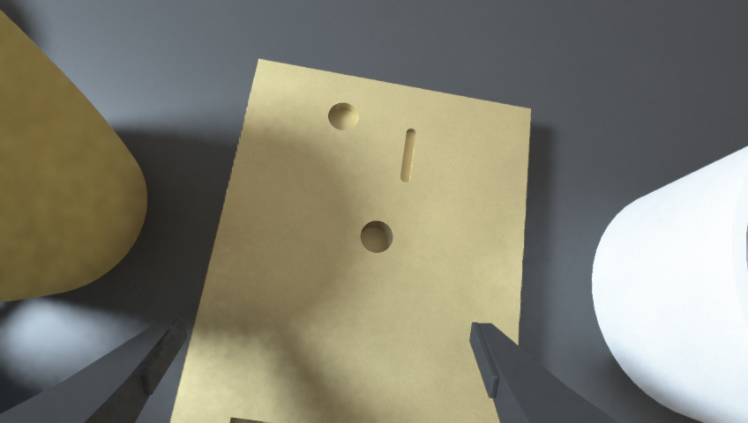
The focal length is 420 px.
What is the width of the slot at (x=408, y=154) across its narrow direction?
Approx. 4 mm
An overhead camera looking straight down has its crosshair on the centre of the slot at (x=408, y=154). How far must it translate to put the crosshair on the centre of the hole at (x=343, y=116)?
Approx. 32 mm
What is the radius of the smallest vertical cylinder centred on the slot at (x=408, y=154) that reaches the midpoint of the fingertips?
Approx. 75 mm
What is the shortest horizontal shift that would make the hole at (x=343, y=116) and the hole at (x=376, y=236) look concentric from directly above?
Approx. 52 mm
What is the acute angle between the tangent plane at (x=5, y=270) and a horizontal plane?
Approx. 87 degrees
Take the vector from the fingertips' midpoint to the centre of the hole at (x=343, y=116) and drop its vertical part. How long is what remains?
Approx. 84 mm
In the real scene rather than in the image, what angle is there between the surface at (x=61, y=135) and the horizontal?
Approx. 87 degrees
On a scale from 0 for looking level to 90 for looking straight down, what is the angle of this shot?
Approx. 75 degrees
